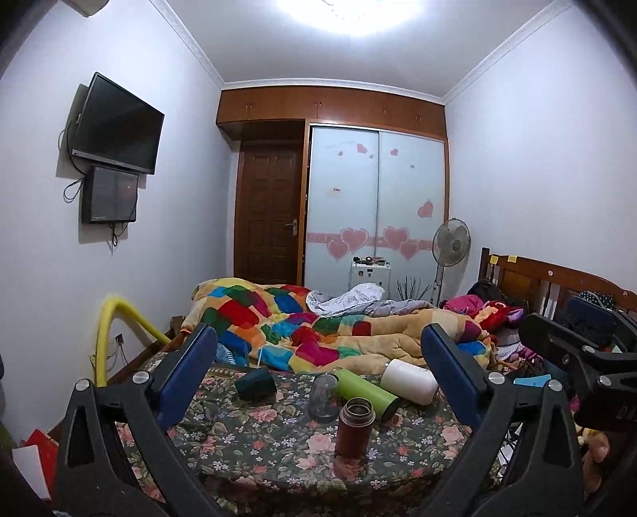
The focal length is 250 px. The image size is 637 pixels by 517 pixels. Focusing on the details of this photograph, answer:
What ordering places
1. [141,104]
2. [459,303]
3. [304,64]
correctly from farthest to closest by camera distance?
[304,64], [459,303], [141,104]

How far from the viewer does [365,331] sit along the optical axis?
102.7 centimetres

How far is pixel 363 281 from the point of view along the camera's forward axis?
217.0 centimetres

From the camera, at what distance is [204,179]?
225.7cm

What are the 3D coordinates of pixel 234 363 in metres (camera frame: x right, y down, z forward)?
(-0.294, 0.373, 0.756)

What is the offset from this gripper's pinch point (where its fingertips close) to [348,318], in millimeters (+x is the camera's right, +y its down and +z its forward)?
(136, 253, 973)

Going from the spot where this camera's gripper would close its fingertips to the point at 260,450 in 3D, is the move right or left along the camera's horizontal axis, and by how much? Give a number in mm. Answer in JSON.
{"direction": "left", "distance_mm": 112}

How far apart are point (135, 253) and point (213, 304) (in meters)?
0.823

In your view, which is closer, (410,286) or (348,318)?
(348,318)

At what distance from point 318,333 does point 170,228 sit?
4.919ft

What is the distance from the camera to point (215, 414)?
445mm

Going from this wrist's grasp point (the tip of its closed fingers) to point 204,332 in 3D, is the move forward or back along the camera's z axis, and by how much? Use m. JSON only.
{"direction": "back", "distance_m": 0.025}

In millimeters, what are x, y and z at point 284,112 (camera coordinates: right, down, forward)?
(-373, -1534, 2270)

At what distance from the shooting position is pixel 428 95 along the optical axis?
7.199 ft

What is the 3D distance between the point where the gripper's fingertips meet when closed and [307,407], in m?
0.463

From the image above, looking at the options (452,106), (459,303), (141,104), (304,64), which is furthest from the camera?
(452,106)

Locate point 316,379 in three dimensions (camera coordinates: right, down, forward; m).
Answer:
(-0.006, 0.263, 0.475)

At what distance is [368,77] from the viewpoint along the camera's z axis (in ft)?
6.755

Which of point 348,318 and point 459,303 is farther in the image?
point 459,303

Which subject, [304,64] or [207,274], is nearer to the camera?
[304,64]

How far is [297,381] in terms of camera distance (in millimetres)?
577

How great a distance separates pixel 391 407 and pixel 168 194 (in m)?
1.980

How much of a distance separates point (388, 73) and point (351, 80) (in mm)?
431

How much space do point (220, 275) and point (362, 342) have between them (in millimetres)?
2424

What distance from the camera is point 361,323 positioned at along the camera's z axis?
1.060 metres

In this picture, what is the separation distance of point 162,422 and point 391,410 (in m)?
0.501

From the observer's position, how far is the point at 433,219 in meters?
2.424
